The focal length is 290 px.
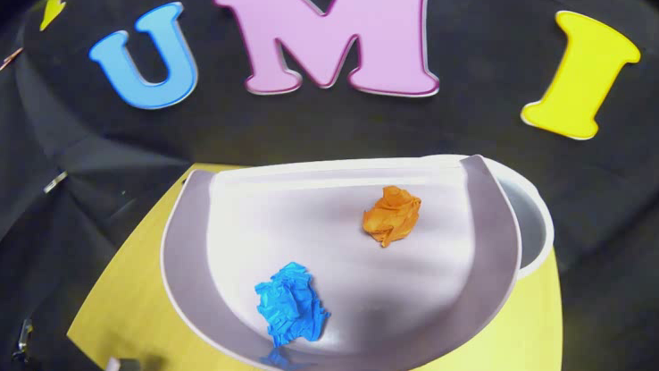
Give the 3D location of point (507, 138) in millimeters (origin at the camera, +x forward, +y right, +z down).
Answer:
(436, 313, -113)

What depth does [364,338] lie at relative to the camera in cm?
12.0

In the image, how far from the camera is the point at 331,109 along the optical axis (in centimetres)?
48.3

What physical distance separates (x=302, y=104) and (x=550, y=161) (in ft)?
1.564

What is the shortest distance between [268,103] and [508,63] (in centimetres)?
39.2

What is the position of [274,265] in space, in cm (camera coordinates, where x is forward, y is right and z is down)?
(15.1, -3.1, 4.9)

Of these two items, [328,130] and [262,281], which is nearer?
[262,281]

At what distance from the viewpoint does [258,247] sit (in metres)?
0.158

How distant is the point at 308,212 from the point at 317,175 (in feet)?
0.092

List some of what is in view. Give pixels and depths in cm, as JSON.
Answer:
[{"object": "pan", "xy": [339, 260], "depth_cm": 14.9}]

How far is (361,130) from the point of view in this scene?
51.0 centimetres

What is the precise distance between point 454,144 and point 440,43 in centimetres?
22.5

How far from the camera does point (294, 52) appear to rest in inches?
15.02

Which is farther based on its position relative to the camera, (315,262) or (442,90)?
(442,90)

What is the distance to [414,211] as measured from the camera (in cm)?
15.6

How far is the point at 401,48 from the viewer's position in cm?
35.0

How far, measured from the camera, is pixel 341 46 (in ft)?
1.194

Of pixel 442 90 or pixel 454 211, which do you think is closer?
pixel 454 211
